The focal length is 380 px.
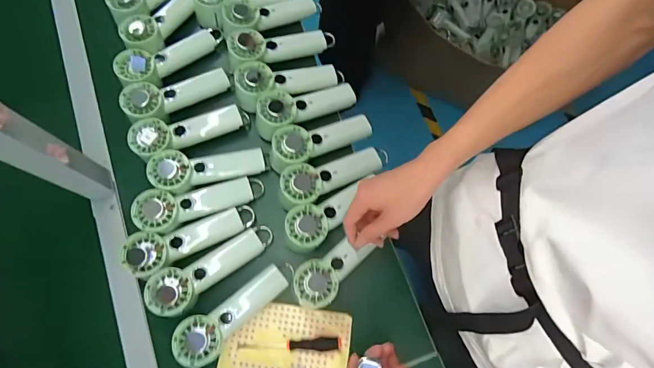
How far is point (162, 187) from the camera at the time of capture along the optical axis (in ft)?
1.86

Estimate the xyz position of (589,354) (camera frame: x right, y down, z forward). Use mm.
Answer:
(229, 149, 330)

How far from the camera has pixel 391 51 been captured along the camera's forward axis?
47.97 inches

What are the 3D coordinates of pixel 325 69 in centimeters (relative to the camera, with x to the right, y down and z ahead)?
(-0.3, -20.4, 67.2)

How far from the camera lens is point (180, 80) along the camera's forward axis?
662mm

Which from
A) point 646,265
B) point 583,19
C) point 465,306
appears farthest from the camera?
point 465,306

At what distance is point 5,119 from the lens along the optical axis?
39.7cm

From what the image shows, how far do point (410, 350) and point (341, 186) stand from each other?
1.092 ft

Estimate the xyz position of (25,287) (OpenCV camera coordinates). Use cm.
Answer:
(-58.9, 20.2, 72.5)

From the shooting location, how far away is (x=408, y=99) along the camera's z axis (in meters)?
1.37

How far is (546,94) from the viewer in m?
0.38

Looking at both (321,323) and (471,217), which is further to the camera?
(321,323)

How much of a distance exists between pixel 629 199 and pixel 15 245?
3.019 feet

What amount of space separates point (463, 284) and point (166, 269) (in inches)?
15.67

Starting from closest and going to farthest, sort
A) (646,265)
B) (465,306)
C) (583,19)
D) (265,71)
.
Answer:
(646,265)
(583,19)
(465,306)
(265,71)

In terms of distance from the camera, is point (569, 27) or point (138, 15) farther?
point (138, 15)

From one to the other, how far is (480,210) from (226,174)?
0.39 m

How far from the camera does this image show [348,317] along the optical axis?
574 millimetres

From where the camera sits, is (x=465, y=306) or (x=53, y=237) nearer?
(x=465, y=306)

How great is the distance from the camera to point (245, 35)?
648 millimetres

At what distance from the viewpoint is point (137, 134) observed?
23.12 inches

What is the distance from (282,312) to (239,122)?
1.039 ft

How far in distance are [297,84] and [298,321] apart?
394 millimetres
